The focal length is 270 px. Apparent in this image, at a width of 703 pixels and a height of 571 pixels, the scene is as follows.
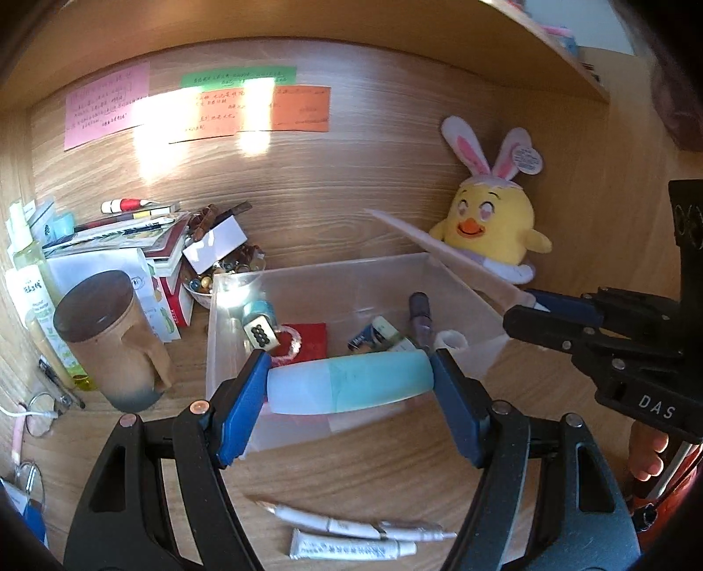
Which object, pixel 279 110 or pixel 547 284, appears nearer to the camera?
pixel 279 110

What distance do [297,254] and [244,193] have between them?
0.399 feet

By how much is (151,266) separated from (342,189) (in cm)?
26.9

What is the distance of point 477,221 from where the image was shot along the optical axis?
345mm

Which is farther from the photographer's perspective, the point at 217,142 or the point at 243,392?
the point at 217,142

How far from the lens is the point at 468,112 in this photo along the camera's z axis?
13.91 inches

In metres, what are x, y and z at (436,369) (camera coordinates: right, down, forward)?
(0.036, 0.036, 0.105)

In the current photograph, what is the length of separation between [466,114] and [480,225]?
201 millimetres

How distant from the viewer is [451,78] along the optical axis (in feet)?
1.025

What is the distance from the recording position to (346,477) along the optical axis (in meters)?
0.170

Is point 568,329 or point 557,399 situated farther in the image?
point 557,399

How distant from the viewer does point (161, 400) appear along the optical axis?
0.199 metres

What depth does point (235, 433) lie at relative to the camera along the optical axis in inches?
2.74

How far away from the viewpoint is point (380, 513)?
0.475 feet

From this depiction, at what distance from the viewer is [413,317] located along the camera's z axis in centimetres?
31.0

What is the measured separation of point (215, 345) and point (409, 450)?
177 millimetres

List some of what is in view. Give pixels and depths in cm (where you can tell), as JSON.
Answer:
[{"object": "brown lidded mug", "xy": [114, 341]}, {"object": "yellow chick plush", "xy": [494, 220], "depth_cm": 32.8}, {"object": "red packet", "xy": [310, 338], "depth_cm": 27.6}, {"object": "mahjong tile", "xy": [262, 334], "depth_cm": 25.5}, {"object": "clear plastic bin", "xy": [308, 281]}, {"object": "purple pen", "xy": [420, 314], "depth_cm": 30.7}]

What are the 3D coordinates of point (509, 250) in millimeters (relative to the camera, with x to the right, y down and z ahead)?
(220, -46, 327)
